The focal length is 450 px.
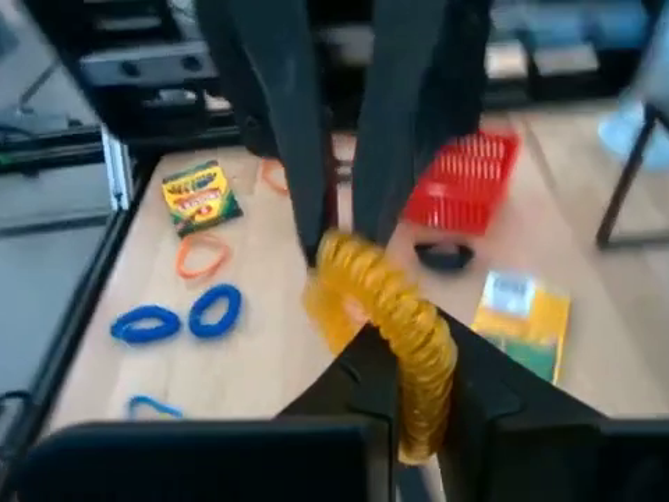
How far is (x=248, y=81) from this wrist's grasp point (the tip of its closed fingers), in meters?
0.09

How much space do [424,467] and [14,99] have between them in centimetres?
338.9

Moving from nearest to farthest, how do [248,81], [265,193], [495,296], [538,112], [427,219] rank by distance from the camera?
[248,81] → [495,296] → [427,219] → [265,193] → [538,112]

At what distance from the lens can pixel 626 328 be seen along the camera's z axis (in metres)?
0.35

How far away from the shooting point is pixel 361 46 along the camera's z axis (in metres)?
0.14

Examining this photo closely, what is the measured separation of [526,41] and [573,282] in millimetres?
312

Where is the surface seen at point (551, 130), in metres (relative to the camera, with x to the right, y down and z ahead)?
(0.275, -0.153, 0.549)

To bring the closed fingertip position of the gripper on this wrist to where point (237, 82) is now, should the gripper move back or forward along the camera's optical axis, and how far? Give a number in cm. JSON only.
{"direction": "forward", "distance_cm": 2.8}

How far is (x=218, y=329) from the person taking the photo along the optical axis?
1.329 ft

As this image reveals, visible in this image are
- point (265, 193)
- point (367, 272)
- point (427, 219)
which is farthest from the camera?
point (265, 193)

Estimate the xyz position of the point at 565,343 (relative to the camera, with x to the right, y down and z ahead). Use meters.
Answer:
(0.185, 0.074, 0.348)

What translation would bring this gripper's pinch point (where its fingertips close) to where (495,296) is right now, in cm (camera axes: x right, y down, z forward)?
(11.8, 2.1, 26.9)

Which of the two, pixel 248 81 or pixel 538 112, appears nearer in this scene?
pixel 248 81

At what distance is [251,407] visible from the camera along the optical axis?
356 millimetres

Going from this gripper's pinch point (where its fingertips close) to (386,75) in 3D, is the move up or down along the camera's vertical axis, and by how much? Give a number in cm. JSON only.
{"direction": "up", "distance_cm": 5.8}

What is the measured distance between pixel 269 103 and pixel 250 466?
0.09m

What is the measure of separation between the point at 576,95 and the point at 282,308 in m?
0.32

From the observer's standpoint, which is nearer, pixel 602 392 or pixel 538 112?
pixel 602 392

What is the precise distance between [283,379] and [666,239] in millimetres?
375

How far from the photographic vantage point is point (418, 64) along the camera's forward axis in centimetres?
10.2

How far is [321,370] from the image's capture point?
1.209ft

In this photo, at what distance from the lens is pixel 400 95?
0.326 ft

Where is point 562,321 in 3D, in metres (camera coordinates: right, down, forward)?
(0.184, 0.057, 0.350)

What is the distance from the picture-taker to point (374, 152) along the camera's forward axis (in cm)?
9.4

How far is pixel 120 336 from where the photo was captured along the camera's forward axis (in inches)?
16.37

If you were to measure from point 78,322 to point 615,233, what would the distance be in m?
0.52

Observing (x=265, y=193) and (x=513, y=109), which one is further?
(x=513, y=109)
